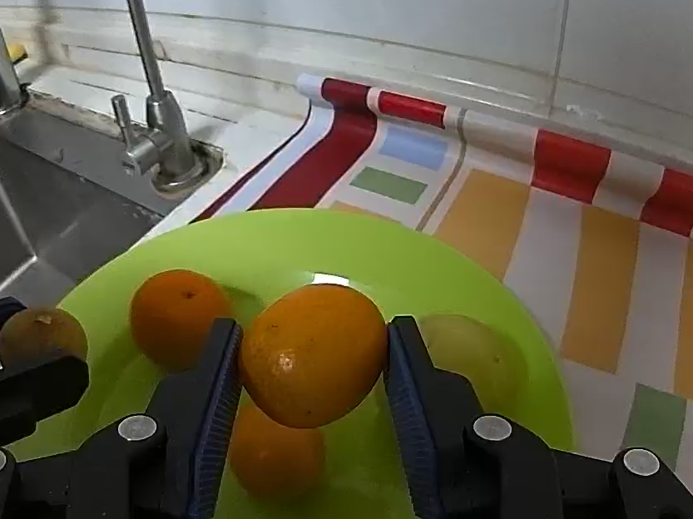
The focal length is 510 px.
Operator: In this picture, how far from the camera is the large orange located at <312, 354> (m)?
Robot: Around 0.103 m.
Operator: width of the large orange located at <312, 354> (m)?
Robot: Around 0.034 m.
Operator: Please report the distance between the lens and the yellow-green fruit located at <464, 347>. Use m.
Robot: Around 0.149 m.
